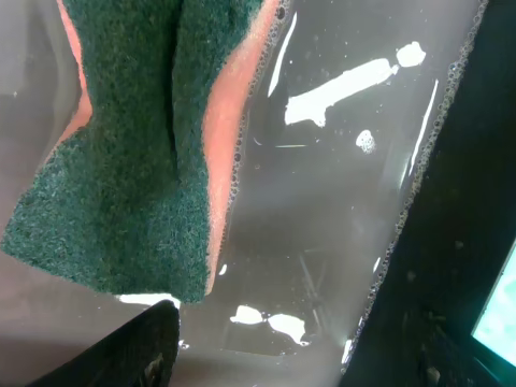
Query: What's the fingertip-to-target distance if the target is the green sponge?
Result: 0.051 meters
